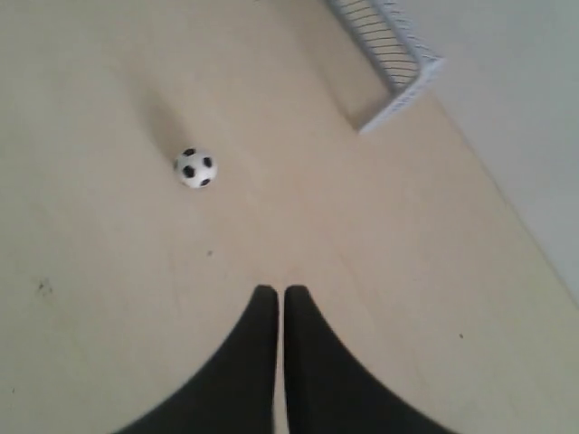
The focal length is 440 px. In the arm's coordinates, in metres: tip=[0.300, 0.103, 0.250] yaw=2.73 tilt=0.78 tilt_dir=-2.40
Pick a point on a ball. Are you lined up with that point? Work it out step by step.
Ball: pixel (195, 166)
Spot straight below the gripper: (154, 342)
Error right in the picture ≈ 0.014 m
Error up in the picture ≈ 0.138 m
Picture right, in the arm's axes = (cos(yaw), sin(yaw)) = (cos(2.73), sin(2.73)) = (-0.916, 0.400)
Picture up, in the arm's axes = (-sin(yaw), cos(yaw)) = (-0.400, -0.916)
Move = error right × picture right + error up × picture up = 0.014 × (-0.916, 0.400) + 0.138 × (-0.400, -0.916) = (-0.068, -0.121) m
Goal = tip + move = (0.300, 0.103) + (-0.068, -0.121) = (0.232, -0.018) m
Length of the move = √((-0.068)² + (-0.121)²) = 0.139 m
Lined up (within 0.02 m)? 0.139 ≥ 0.02, so no
